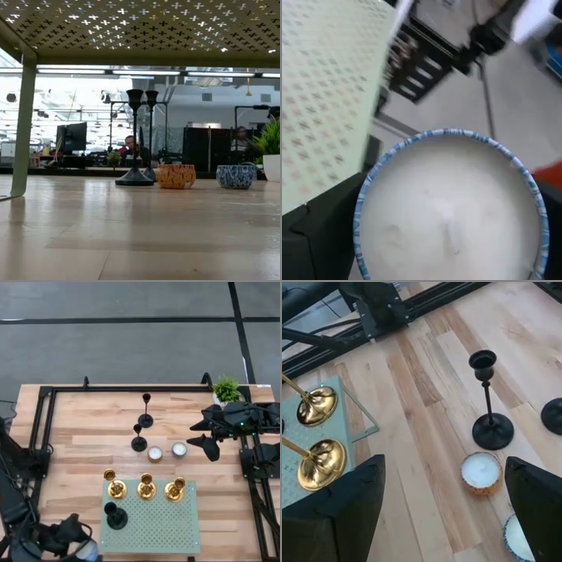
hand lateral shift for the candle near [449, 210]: 1 mm to the right.
